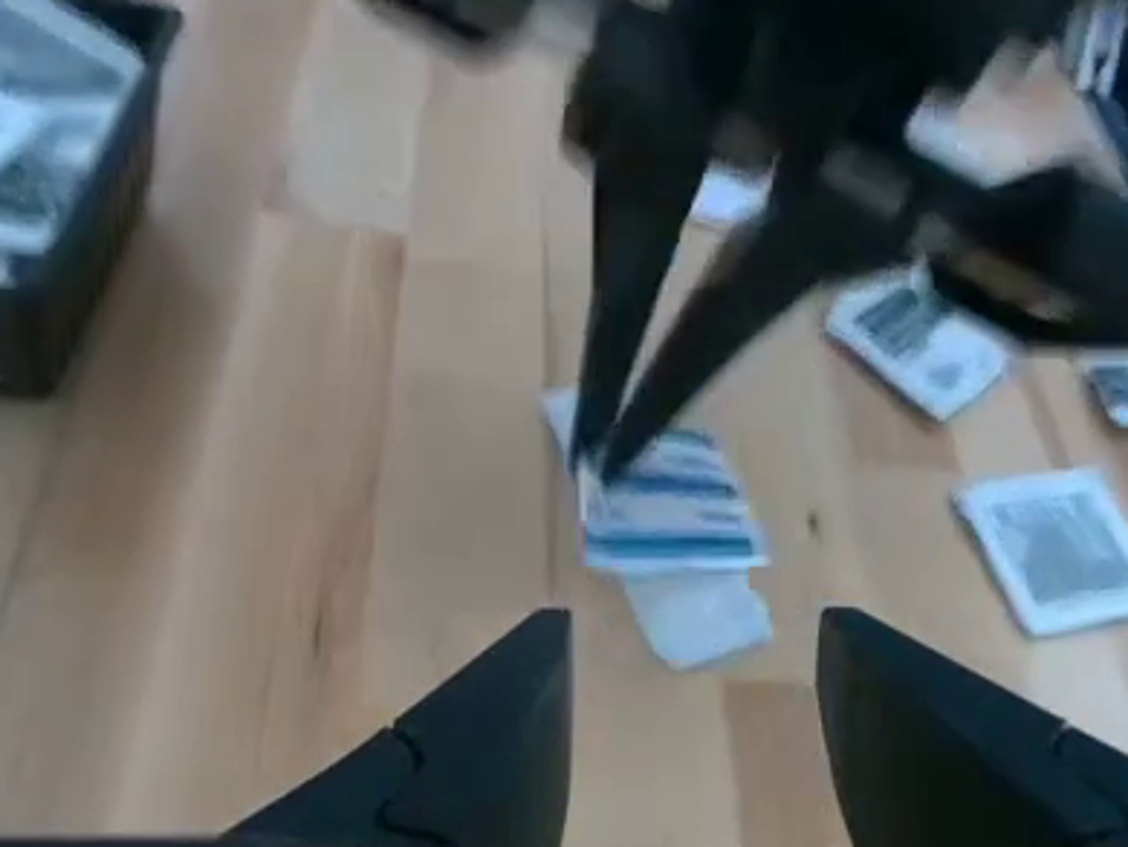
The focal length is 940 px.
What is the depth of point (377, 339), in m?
0.270
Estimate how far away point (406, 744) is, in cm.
7.2
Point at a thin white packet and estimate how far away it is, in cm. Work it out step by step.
Position in the image: (1077, 570)
Edge pixels: (1025, 474), (1103, 623)
Size in the image = sqrt((1103 - 1025)**2 + (623 - 474)**2) = 168 px
Real size ~ 5.2 cm
Distance from the camera = focal length * real size / size in the image = 940 * 5.2 / 168 = 29.1 cm
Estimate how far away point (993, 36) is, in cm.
15.6
